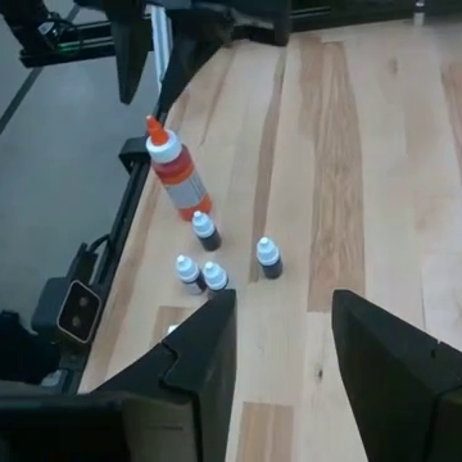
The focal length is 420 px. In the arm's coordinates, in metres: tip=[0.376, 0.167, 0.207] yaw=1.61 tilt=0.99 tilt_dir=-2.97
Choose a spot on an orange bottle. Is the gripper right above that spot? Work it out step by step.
Orange bottle: pixel (171, 158)
Spot straight below the gripper: (322, 443)
Offset right in the image ≈ -0.101 m
Offset up in the image ≈ 0.207 m
Image right, in the arm's axes = (cos(yaw), sin(yaw)) = (cos(1.61), sin(1.61)) = (-0.039, 0.999)
Image up, in the arm's axes = (-sin(yaw), cos(yaw)) = (-0.999, -0.039)
Move = offset right · image right + offset up · image up = -0.101 · (-0.039, 0.999) + 0.207 · (-0.999, -0.039) = (-0.203, -0.109) m
Target = tip + move = (0.376, 0.167) + (-0.203, -0.109) = (0.173, 0.058) m
Distance to move = √((-0.203)² + (-0.109)²) = 0.230 m
Lined up (within 0.02 m)? 0.230 ≥ 0.02, so no
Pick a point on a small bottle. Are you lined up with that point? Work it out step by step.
Small bottle: pixel (205, 229)
Spot straight below the gripper: (322, 443)
Offset right in the image ≈ -0.083 m
Offset up in the image ≈ 0.168 m
Image right, in the arm's axes = (cos(yaw), sin(yaw)) = (cos(1.61), sin(1.61)) = (-0.039, 0.999)
Image up, in the arm's axes = (-sin(yaw), cos(yaw)) = (-0.999, -0.039)
Move = offset right · image right + offset up · image up = -0.083 · (-0.039, 0.999) + 0.168 · (-0.999, -0.039) = (-0.165, -0.089) m
Target = tip + move = (0.376, 0.167) + (-0.165, -0.089) = (0.211, 0.078) m
Distance to move = √((-0.165)² + (-0.089)²) = 0.187 m
Lined up (within 0.02 m)? 0.187 ≥ 0.02, so no
